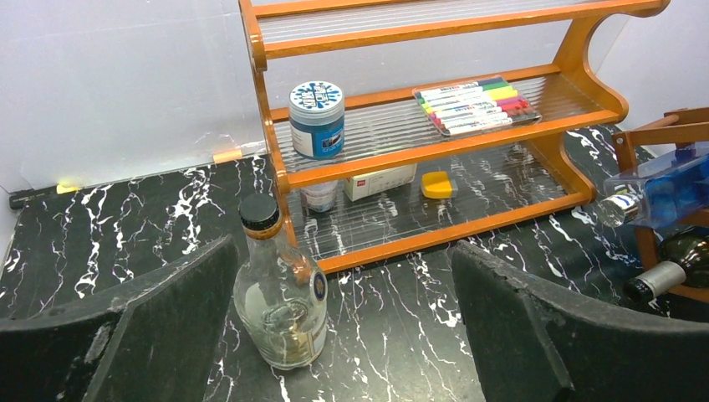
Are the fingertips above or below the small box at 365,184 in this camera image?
Below.
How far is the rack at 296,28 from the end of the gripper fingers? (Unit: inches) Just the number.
11.8
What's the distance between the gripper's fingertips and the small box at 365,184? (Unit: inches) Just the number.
15.8
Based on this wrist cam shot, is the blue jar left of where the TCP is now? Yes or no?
Yes.
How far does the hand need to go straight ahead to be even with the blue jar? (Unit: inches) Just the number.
9.9
